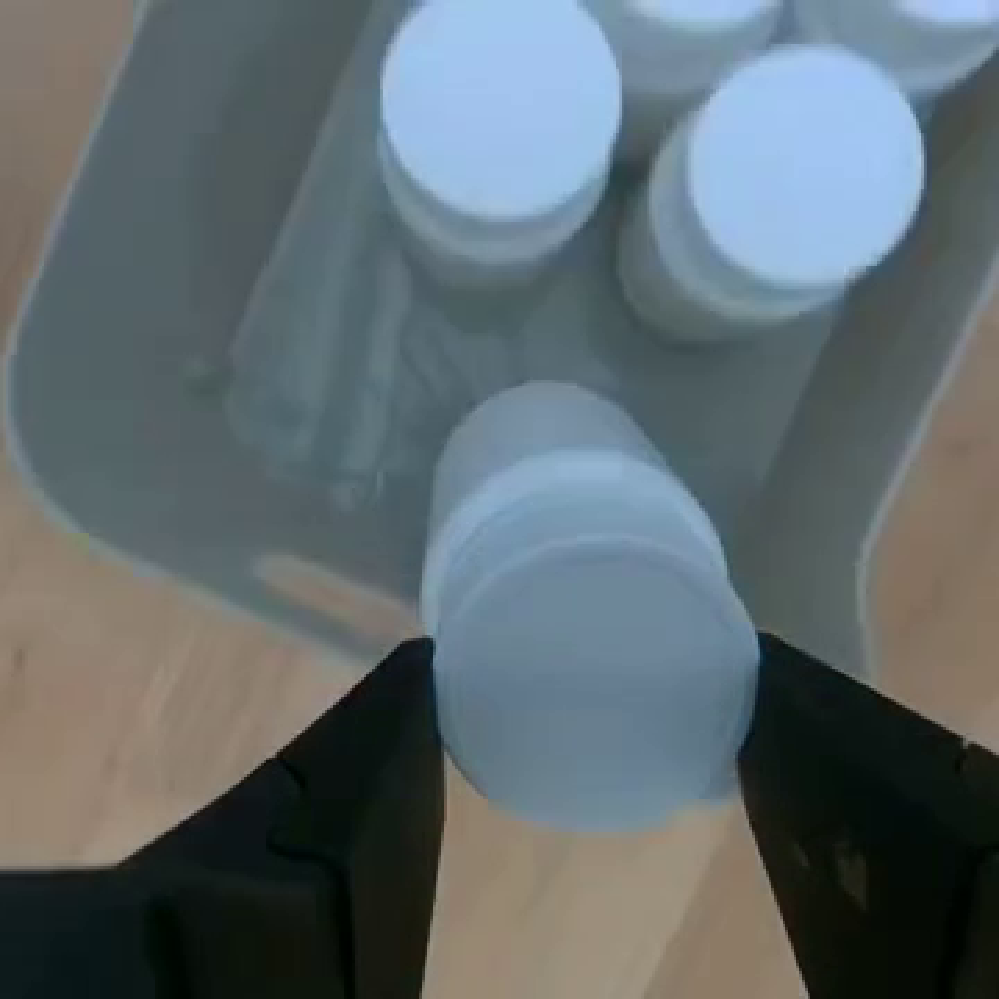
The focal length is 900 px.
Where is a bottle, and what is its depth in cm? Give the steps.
Location: (775, 206)
Edge pixels: (690, 119), (849, 285)
Size in the image = sqrt((849 - 690)^2 + (285 - 119)^2) = 230 px
True size: about 3.5 cm
Depth = focal length * true size / size in the image = 900 * 3.5 / 230 = 13.7 cm
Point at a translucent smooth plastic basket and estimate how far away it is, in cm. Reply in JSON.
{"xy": [251, 370], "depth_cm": 20.9}
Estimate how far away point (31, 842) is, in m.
0.22
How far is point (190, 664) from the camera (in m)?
0.21
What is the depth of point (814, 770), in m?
0.08
